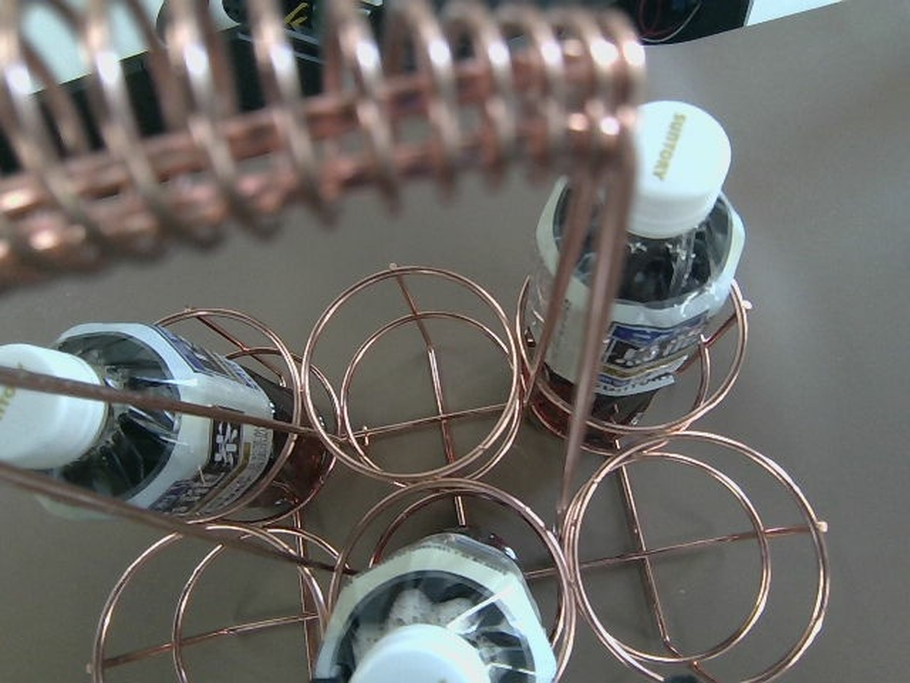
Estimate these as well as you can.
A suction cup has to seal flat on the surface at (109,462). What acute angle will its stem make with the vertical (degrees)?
55°.
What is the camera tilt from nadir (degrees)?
18°.
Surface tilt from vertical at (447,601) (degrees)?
60°.
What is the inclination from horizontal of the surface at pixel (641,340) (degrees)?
79°.
